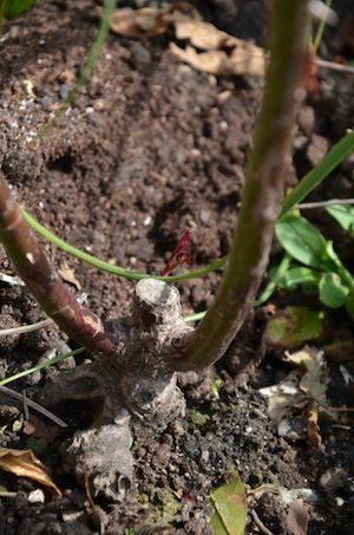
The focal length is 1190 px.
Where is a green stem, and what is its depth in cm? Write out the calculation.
Pixel: (107, 265)
Edge pixels: (27, 222), (223, 265)
Size in pixels = sqrt((223 - 27)^2 + (265 - 222)^2) = 201 px
True size: about 6.9 cm
Depth = focal length * true size / size in pixels = 1190 * 6.9 / 201 = 40.9 cm
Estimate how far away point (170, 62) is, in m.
0.562
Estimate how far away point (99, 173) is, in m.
0.512
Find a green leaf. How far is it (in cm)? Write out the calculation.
Pixel: (229, 508)
Edge pixels: (225, 534), (234, 468)
Size in pixels = sqrt((234 - 225)^2 + (534 - 468)^2) = 67 px
True size: about 2.3 cm
Depth = focal length * true size / size in pixels = 1190 * 2.3 / 67 = 40.9 cm
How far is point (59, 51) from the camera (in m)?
0.531
